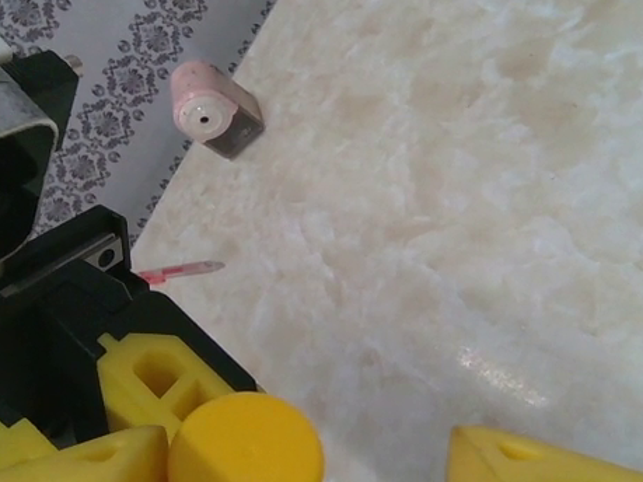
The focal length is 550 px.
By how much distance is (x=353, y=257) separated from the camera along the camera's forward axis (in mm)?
429

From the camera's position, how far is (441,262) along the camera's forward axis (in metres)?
0.378

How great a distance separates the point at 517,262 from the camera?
34.5 cm

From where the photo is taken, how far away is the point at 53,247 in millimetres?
147

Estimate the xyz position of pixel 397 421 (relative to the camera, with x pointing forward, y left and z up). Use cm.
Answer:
(35.6, -4.9, -11.6)

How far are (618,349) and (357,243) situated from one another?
0.198m

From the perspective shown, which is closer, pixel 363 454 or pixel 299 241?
pixel 363 454

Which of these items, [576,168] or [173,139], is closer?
[576,168]

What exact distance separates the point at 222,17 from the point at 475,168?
0.451 metres

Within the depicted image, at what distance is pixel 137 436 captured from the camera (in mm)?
83

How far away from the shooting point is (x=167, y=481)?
86mm

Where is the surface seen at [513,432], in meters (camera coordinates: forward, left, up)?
(0.309, -0.107, -0.107)

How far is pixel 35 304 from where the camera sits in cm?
13.0

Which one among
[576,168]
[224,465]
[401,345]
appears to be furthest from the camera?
[401,345]

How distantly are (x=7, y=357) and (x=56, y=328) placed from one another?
1.4 cm

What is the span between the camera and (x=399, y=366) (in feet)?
1.210

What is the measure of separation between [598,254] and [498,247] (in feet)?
0.198

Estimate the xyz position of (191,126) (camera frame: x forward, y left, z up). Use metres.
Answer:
(0.527, 0.125, 0.110)

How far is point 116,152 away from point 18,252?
0.572 metres

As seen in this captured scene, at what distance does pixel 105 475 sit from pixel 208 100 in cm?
47.9

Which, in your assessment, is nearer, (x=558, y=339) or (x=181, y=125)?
(x=558, y=339)

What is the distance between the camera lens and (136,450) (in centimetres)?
7.9

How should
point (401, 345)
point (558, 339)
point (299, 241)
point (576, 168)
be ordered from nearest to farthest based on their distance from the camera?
1. point (558, 339)
2. point (576, 168)
3. point (401, 345)
4. point (299, 241)
